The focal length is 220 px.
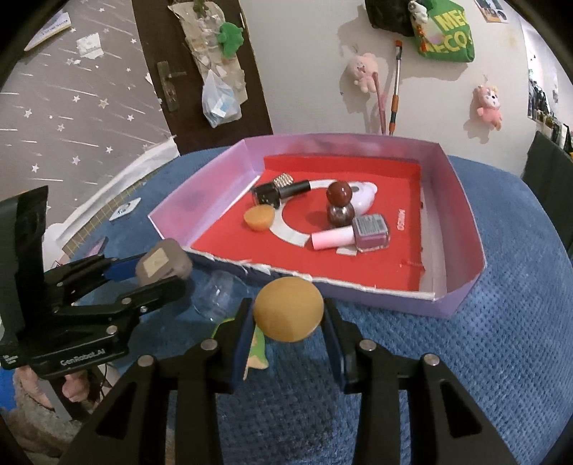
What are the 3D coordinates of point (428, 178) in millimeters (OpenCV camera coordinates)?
(207, -102, 262)

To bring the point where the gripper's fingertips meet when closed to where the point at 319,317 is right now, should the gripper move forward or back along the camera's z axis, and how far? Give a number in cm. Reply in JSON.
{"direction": "back", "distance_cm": 2.2}

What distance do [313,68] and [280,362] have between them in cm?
145.4

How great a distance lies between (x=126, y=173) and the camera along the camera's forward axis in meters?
0.59

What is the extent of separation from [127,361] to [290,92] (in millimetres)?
1537

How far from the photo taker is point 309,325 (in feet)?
0.34

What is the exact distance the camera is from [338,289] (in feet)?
0.51

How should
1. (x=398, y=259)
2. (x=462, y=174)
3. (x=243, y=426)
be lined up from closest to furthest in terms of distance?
(x=243, y=426) < (x=398, y=259) < (x=462, y=174)

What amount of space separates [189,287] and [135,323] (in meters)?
0.12

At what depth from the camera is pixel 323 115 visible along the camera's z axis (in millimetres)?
1221

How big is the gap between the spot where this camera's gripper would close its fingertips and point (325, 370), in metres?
0.06

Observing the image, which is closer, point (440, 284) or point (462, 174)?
point (440, 284)

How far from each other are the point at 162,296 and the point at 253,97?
1451mm

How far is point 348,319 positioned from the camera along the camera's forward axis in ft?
0.54

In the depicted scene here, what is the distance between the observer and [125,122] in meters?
0.52

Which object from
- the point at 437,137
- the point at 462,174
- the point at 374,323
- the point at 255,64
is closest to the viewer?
the point at 374,323

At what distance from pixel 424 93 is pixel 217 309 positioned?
1.38 m

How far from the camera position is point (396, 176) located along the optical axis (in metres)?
0.28

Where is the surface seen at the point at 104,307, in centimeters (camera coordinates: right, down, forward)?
(-11.0, 3.6, 9.4)

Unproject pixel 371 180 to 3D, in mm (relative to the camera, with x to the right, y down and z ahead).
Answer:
(120, -96, 287)

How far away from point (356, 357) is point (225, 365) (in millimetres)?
48

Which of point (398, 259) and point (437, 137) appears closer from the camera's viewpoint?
point (398, 259)

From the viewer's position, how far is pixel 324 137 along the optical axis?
11.51 inches

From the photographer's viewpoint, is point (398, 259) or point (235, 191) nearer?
point (398, 259)

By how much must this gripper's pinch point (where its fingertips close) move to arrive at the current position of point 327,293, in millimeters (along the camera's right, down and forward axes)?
(31, -1, 41)

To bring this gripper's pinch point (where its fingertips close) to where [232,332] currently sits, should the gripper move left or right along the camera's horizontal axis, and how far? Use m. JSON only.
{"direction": "left", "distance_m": 0.024}

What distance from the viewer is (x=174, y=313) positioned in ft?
0.66
